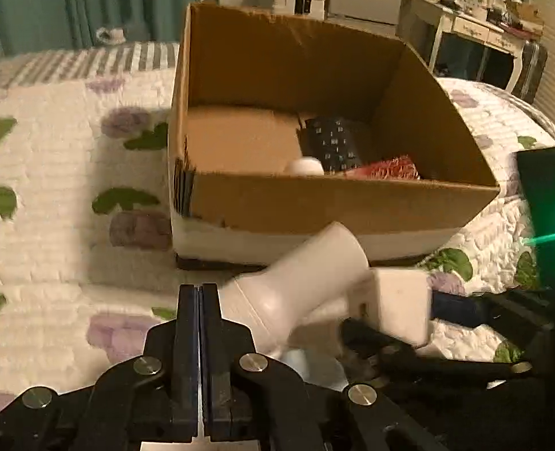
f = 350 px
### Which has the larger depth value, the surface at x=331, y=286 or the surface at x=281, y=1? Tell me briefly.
Probably the surface at x=281, y=1.

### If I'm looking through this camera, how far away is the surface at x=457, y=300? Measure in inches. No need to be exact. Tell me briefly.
Depth: 7 inches.

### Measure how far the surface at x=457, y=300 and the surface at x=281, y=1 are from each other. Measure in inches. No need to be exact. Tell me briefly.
I'd say 63 inches.

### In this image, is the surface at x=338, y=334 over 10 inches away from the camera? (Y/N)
N

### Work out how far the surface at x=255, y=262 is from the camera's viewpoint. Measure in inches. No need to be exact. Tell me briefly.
About 9 inches from the camera.

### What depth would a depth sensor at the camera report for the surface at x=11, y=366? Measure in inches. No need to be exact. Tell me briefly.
That's 5 inches.

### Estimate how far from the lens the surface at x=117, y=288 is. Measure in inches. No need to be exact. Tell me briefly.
The surface at x=117, y=288 sits about 8 inches away.

